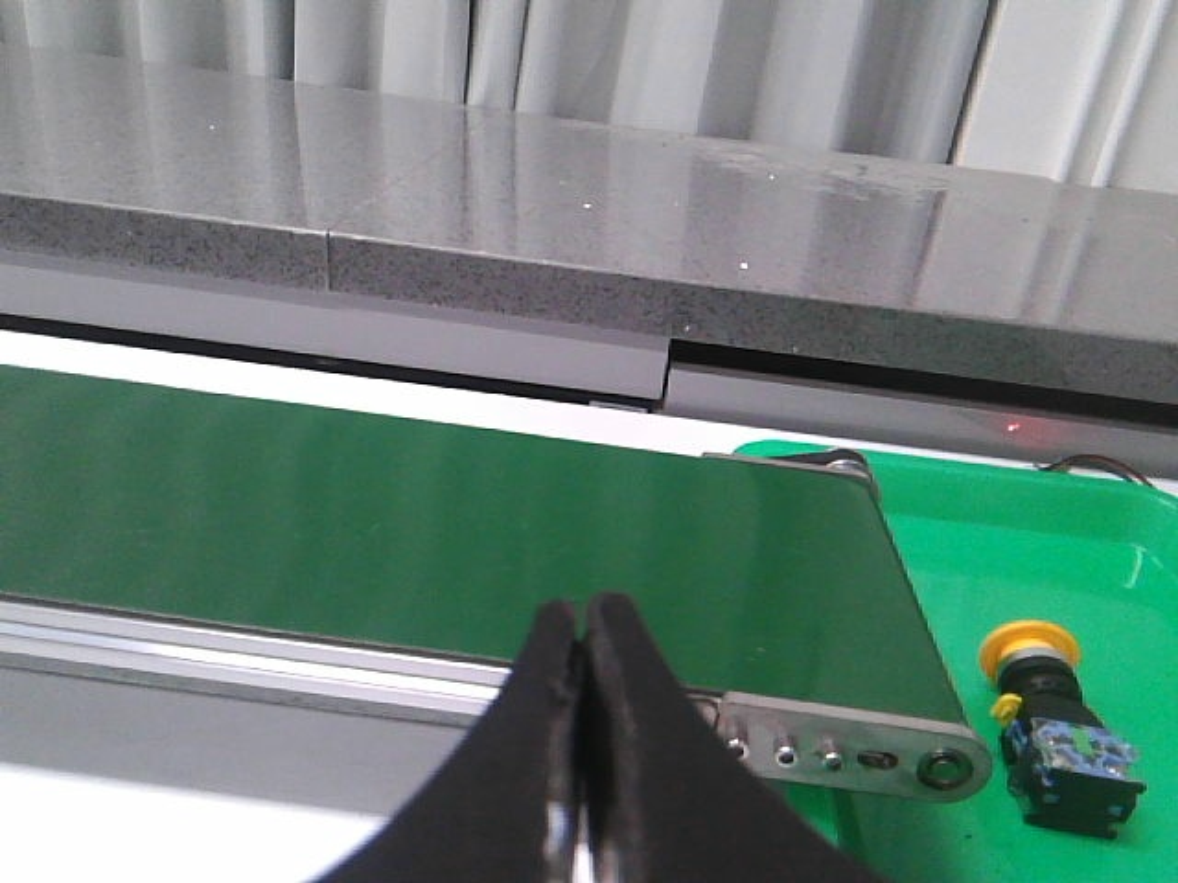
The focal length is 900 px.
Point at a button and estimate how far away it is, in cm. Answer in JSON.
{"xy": [1050, 707], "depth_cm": 34.0}
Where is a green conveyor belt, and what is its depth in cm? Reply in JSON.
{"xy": [444, 525], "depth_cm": 34.0}
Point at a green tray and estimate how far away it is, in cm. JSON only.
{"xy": [958, 554], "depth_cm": 48.8}
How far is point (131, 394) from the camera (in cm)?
40.5
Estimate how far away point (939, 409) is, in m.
0.601
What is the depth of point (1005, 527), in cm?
51.5
